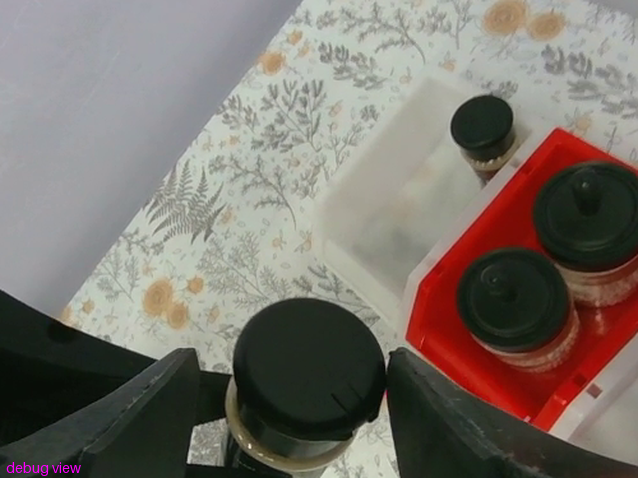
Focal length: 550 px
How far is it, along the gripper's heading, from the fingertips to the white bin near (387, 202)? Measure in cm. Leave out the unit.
30.2

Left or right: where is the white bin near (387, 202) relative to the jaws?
right

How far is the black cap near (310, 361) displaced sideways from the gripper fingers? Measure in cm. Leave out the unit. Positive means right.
0.5

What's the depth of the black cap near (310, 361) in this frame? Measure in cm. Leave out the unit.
13.8

